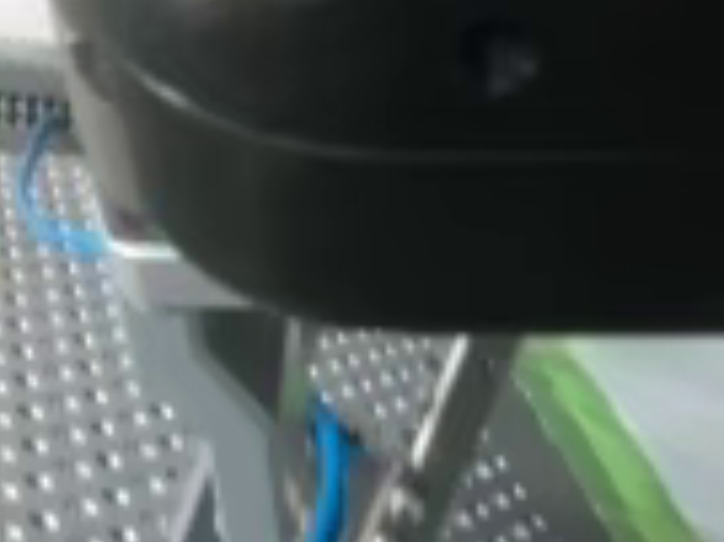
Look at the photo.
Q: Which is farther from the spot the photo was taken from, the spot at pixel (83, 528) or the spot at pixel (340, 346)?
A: The spot at pixel (340, 346) is the farther one.
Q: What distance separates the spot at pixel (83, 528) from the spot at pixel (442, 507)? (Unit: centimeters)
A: My estimate is 22.6 cm.
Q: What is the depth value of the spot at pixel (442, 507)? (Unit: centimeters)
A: 19.5 cm, roughly.
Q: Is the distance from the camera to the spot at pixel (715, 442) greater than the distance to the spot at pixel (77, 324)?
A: yes
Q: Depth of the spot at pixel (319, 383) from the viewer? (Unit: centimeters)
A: 55.2 cm or so.
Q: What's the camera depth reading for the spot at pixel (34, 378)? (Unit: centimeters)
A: About 47.8 cm.
